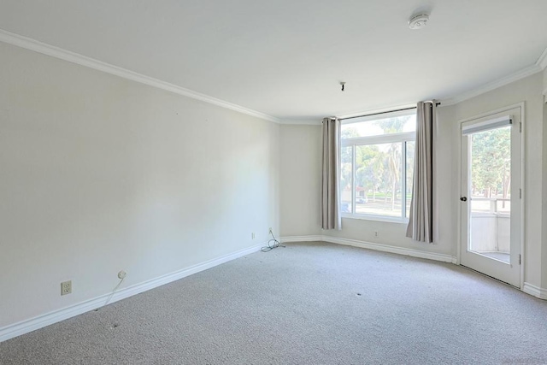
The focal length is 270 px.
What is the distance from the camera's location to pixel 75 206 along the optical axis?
263 cm

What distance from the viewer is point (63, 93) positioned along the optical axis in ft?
8.40

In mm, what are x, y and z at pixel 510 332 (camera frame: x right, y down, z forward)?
(1982, 1250, 2295)

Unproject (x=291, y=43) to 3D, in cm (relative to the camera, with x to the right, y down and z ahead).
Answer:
(15, -121, 238)

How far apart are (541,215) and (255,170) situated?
3766mm

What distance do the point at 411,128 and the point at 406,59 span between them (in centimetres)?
217

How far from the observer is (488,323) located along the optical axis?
2.43m

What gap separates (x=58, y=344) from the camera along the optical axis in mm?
2158

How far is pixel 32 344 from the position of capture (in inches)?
84.4

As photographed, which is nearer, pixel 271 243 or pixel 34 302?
pixel 34 302

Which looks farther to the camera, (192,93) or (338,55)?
(192,93)

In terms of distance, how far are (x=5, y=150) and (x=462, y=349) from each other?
3921mm

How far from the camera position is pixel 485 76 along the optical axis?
322 cm

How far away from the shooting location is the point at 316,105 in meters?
4.43

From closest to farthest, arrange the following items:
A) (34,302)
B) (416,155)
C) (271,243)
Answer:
1. (34,302)
2. (416,155)
3. (271,243)

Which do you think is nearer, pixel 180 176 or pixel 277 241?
pixel 180 176

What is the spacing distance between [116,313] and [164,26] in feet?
8.56

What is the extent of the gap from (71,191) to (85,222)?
32cm

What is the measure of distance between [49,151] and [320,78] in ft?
9.32

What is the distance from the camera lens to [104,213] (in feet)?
9.32

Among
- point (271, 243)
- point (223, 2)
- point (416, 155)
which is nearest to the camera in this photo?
point (223, 2)

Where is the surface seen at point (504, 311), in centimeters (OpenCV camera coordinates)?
(223, 124, 265)

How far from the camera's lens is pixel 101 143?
282cm
